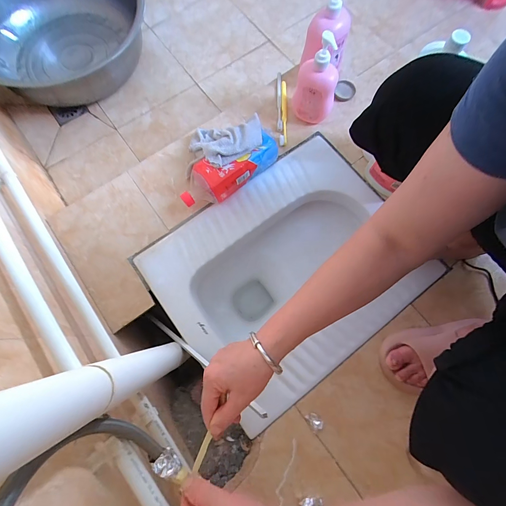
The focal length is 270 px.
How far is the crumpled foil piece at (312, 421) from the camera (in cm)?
48.9
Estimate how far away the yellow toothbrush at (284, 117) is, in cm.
64.2
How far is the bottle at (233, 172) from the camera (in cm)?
57.4
